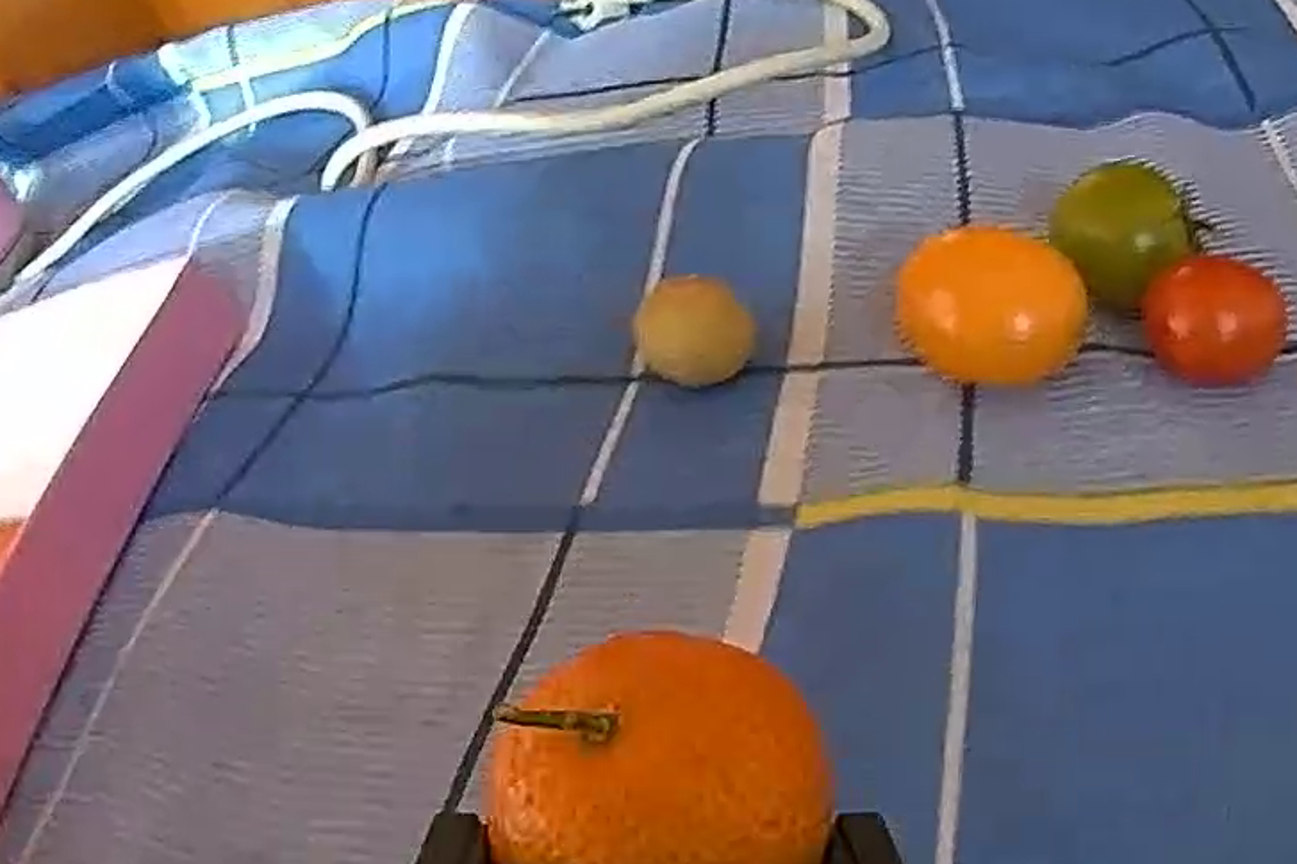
Before I pick it up, is the small tan fruit at x=693, y=329 wider than 1.2 cm? (Y/N)
Answer:
Y
Please tell me whether the red tomato at x=1217, y=322 or the large orange at x=653, y=829 is farther from the camera.
Answer:
The red tomato
